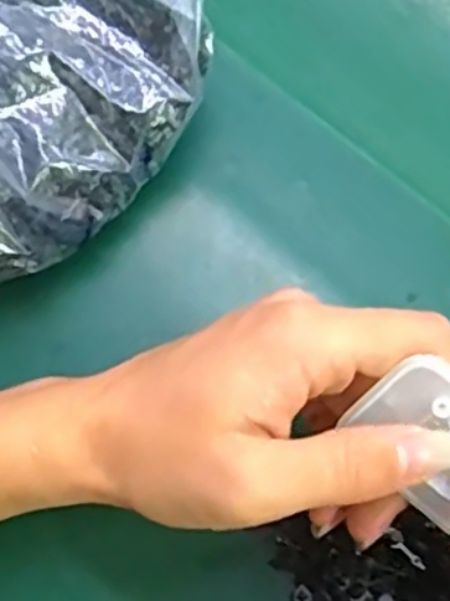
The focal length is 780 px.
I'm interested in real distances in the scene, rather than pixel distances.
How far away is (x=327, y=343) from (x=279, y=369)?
0.015 m

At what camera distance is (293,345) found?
0.713 ft

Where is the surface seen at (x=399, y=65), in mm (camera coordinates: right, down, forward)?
(80, -108, 366)

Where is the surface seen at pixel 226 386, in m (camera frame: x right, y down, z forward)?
(0.000, 0.024, 0.218)

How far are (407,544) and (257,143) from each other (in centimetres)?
17.5

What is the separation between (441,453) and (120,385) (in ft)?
0.317

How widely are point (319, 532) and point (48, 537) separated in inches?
3.99

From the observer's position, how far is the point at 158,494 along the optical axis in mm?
220

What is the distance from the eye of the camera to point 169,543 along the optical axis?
0.291 metres

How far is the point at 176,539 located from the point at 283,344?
113mm

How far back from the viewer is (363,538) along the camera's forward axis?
249mm

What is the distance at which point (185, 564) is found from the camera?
291 millimetres

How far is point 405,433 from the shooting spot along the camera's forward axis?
0.735 ft

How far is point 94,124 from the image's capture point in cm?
29.5

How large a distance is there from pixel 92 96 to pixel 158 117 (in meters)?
0.026

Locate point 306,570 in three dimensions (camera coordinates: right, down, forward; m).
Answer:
(0.030, 0.100, 0.289)

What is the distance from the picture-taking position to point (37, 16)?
0.293 metres

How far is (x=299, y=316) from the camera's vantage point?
221 millimetres
